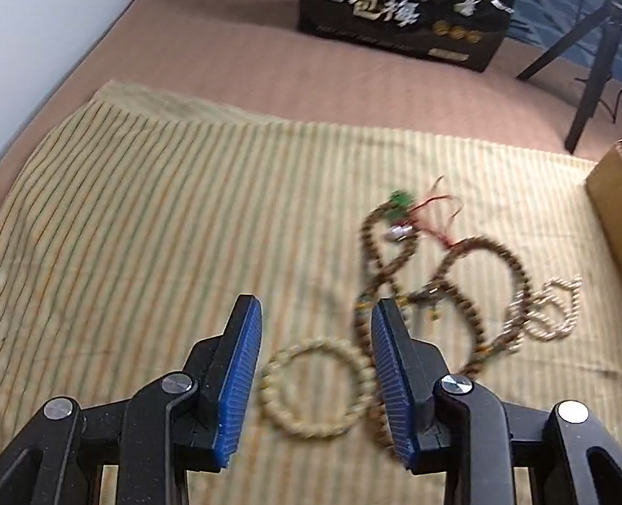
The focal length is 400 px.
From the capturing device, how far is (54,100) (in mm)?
290

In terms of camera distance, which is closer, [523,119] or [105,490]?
[105,490]

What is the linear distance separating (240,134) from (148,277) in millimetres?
131

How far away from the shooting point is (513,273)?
26.0cm

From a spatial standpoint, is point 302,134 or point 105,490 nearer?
point 105,490

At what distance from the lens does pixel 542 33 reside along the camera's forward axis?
0.552 m

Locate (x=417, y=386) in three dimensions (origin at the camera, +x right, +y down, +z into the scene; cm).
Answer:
(2.2, 2.9, 8.0)

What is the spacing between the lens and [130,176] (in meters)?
0.257

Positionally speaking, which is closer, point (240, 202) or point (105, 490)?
point (105, 490)

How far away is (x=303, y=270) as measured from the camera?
0.795ft

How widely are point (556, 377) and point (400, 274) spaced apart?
131 mm

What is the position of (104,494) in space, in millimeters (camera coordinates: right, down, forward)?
(-106, 130, 160)

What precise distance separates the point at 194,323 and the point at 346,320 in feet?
0.285

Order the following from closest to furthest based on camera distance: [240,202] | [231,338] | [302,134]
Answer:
[231,338] < [240,202] < [302,134]

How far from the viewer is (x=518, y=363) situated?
0.225 meters

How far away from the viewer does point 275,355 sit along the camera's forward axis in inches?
8.38

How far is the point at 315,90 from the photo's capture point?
33.9cm

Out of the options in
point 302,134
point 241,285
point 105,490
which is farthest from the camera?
point 302,134

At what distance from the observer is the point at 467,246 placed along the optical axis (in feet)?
0.871

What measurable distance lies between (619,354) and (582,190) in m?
0.166

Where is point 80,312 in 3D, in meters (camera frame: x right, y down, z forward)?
(-0.136, 0.039, 0.207)

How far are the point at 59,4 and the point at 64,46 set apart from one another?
0.151 feet

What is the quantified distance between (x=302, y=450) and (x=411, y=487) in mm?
63
